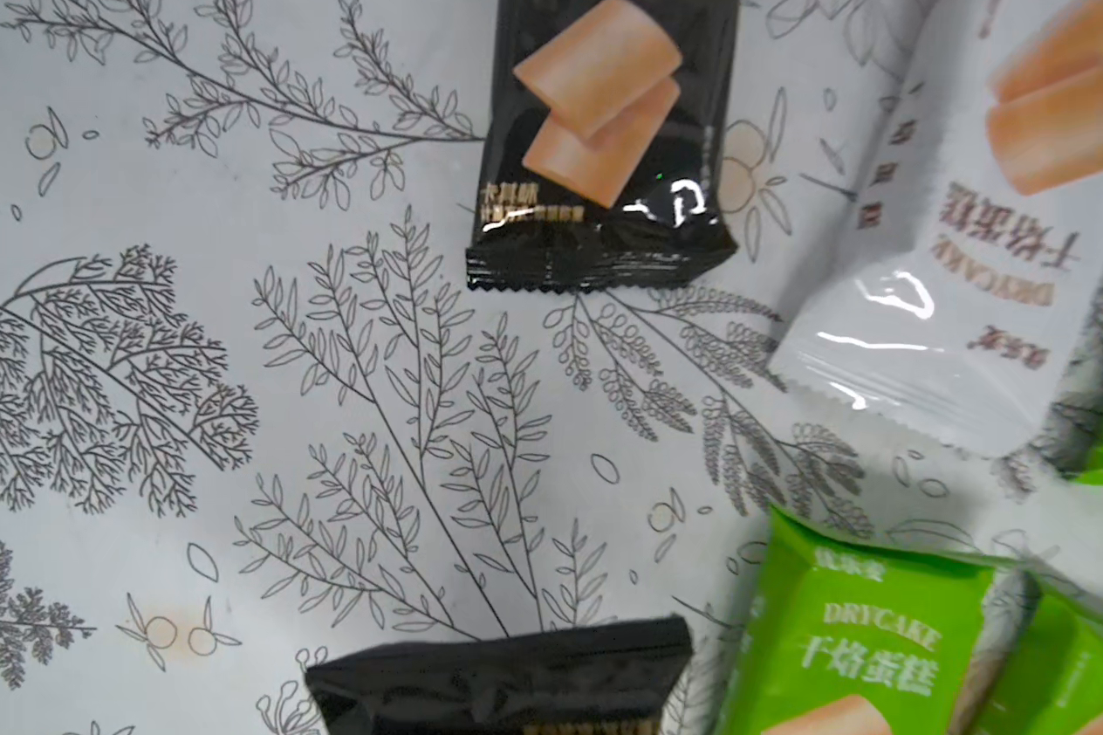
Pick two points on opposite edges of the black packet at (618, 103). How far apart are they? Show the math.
Actual span ≈ 4.3 cm
Edges: (491, 100), (726, 106)
Span in the image = √((726 − 491)² + (106 − 100)²) = 235 px
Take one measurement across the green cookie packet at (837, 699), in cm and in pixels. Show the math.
Actual span ≈ 4.7 cm
Edges: (734, 672), (948, 729)
Span in the image = √((948 − 734)² + (729 − 672)²) = 221 px
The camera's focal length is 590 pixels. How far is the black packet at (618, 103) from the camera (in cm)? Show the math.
Depth = focal length × actual span / span in the image = 590 × 4.3 / 235 = 10.8 cm
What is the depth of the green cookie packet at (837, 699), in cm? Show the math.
Depth = focal length × actual span / span in the image = 590 × 4.7 / 221 = 12.5 cm
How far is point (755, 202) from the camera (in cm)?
12.6
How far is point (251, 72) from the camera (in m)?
0.119
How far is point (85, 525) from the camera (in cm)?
12.9
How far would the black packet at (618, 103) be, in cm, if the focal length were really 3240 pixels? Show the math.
Depth = focal length × actual span / span in the image = 3240 × 4.3 / 235 = 59.3 cm
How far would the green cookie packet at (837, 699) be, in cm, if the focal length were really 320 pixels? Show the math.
Depth = focal length × actual span / span in the image = 320 × 4.7 / 221 = 6.8 cm
